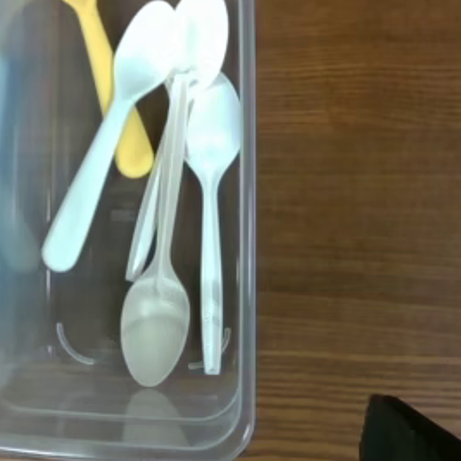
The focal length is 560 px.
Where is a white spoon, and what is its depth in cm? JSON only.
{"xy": [145, 61], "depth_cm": 30.6}
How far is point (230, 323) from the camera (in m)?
0.306
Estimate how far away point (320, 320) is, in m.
0.298
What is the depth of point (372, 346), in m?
0.292
